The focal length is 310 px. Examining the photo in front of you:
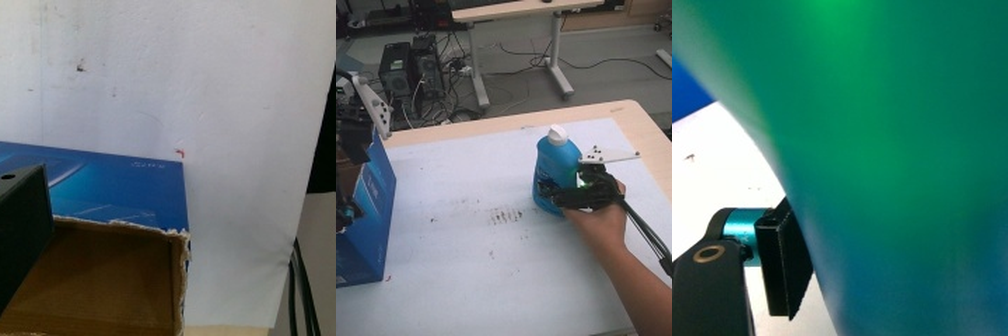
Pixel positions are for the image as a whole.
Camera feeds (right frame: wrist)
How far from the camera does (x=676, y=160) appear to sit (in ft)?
0.967

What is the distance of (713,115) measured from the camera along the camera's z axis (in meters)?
0.354

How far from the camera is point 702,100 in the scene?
0.373m

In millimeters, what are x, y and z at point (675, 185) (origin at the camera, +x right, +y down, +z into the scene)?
(-127, 14, 264)

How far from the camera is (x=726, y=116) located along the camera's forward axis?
34.3 cm

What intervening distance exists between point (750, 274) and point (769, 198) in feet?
0.193

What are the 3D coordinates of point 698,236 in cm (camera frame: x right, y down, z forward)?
(-8.9, 4.4, 21.2)

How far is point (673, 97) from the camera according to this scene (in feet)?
1.157

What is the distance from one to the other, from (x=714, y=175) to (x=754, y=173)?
0.114 ft

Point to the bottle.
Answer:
(929, 153)

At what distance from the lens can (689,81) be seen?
357 millimetres

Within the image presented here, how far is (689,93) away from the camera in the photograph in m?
0.361

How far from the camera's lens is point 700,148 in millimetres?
301
